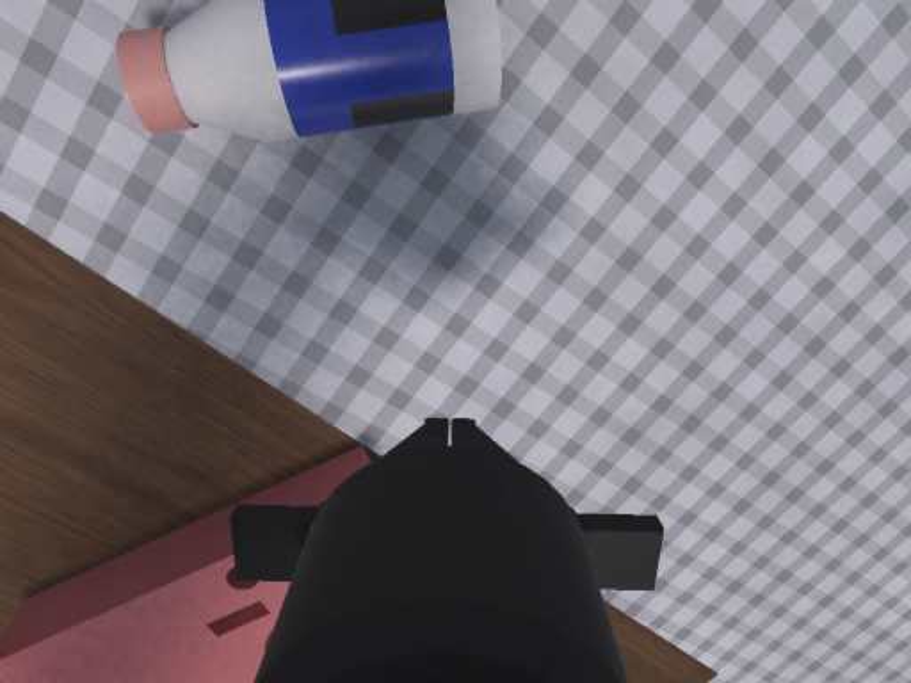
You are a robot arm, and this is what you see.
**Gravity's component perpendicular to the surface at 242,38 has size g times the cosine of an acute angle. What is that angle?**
21°

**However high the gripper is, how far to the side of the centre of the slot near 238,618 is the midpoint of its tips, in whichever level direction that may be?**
15.3cm

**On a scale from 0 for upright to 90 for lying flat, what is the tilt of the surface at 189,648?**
90°

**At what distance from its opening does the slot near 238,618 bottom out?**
0.9cm

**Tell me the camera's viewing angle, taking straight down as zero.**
26°

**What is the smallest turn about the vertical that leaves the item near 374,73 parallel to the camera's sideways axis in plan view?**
7°

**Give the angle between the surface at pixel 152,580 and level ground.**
89°

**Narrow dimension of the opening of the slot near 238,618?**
0.9cm

